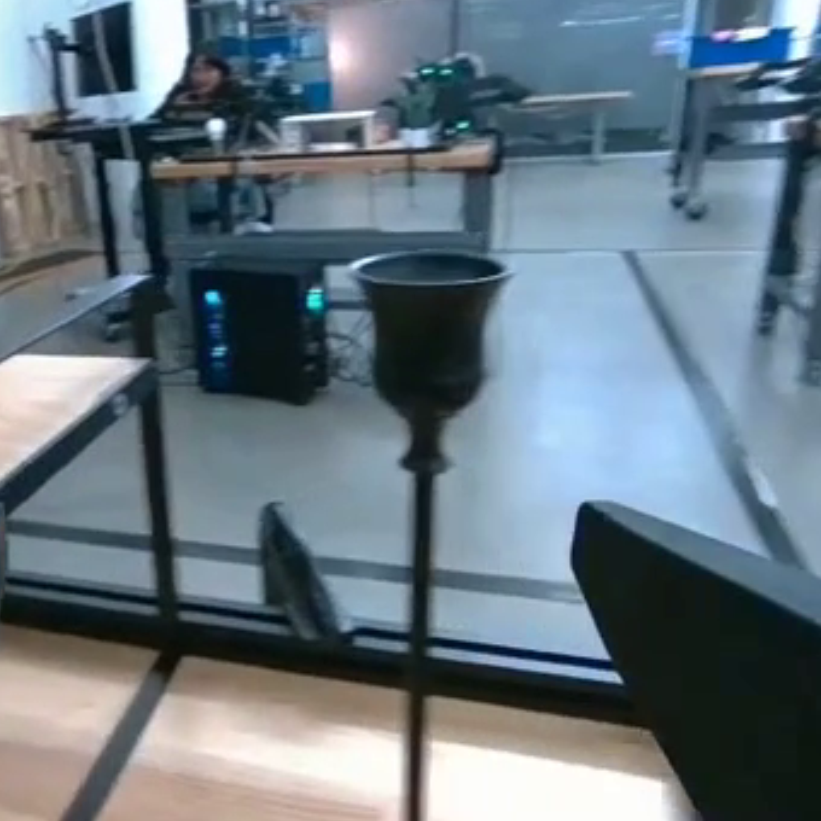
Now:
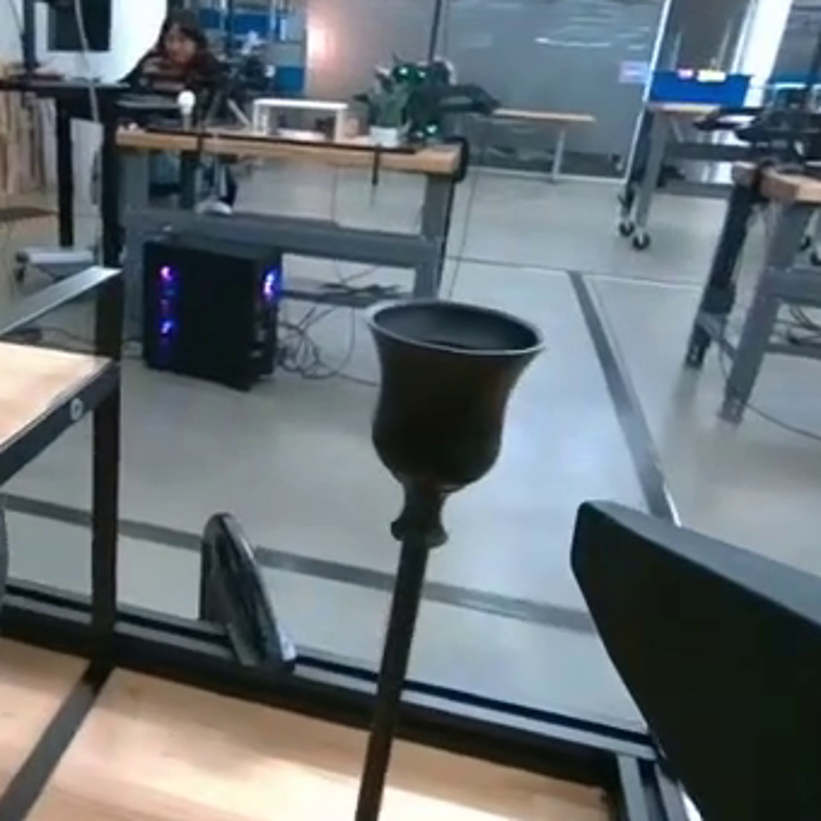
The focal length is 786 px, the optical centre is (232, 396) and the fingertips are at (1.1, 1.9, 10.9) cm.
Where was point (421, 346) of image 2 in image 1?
[398, 284]
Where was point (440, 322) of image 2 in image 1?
[422, 267]
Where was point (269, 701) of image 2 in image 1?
[336, 675]
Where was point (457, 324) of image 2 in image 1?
[438, 268]
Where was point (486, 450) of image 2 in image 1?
[469, 373]
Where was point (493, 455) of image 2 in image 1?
[477, 378]
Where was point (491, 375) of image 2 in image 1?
[465, 301]
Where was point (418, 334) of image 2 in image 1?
[398, 276]
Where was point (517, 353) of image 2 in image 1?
[486, 280]
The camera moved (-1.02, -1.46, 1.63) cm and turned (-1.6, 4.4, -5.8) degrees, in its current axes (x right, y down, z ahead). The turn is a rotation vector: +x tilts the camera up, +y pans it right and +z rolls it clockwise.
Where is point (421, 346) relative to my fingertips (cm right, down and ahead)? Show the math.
Same point in image 1: (398, 284)
Lens distortion: small
With the camera's turn undone = (398, 284) rotated by (1.6, -4.4, 5.8) degrees = (348, 277)
Shift in x = 348 - 421 = -73 px
Pixels from centre = 348 - 232 = 116 px
Depth = (focal length × move right - pixels from centre × move ahead) / shift = (786 × (-1.02) - 116 × 1.63) / (-73) = (-801.72 - 189.08) / (-73) = -990.8 / (-73) = 13.6 cm
Right of the camera = (x - centre x) × depth / focal length = (421 - 232) × 13.6 / 786 = 3.3 cm
Down from the camera = (y - centre y) × depth / focal length = (346 - 396) × 13.6 / 786 = -0.9 cm
Offset = (right, down, depth) - fingertips = (3.3, -0.9, 13.6) - (1.1, 1.9, 10.9) = (2.2, -2.8, 2.7) cm
Would the fingertips close on that exact spot? no
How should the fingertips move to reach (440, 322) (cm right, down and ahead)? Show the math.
Same point in image 1: (422, 267)
Lens distortion: small
With the camera's turn undone = (422, 267) rotated by (1.6, -4.4, 5.8) degrees = (373, 263)
Shift in x = 373 - 440 = -67 px
Pixels from centre = 373 - 232 = 141 px
Depth = (focal length × move right - pixels from centre × move ahead) / shift = (786 × (-1.02) - 141 × 1.63) / (-67) = (-801.72 - 229.83) / (-67) = -1031.55 / (-67) = 15.4 cm
Right of the camera = (x - centre x) × depth / focal length = (440 - 232) × 15.4 / 786 = 4.1 cm
Down from the camera = (y - centre y) × depth / focal length = (322 - 396) × 15.4 / 786 = -1.4 cm
Offset = (right, down, depth) - fingertips = (4.1, -1.4, 15.4) - (1.1, 1.9, 10.9) = (3.0, -3.3, 4.5) cm
Would the fingertips close on that exact spot? no
